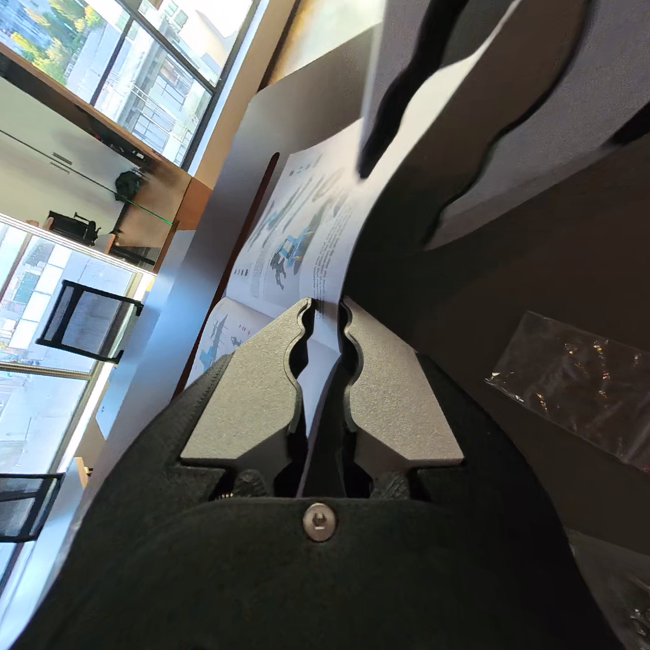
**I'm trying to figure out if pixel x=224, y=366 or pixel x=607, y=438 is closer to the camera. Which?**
pixel x=224, y=366

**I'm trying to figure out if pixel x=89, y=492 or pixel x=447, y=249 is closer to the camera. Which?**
pixel x=447, y=249

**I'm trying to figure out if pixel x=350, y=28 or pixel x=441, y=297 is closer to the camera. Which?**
pixel x=441, y=297

